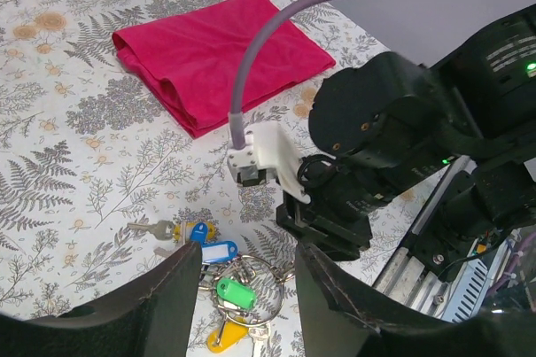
Query: How much approach distance remains between the fingertips and the yellow key at (x=233, y=332)? (in meters) Leave out the unit.
Result: 0.051
Query: Side of the yellow key at (x=233, y=332) with respect to the end effector: left or right?
Result: left
Query: From fingertips to the green key at (x=231, y=291), what's the distance? (in meters) Leave out the unit.
Result: 0.242
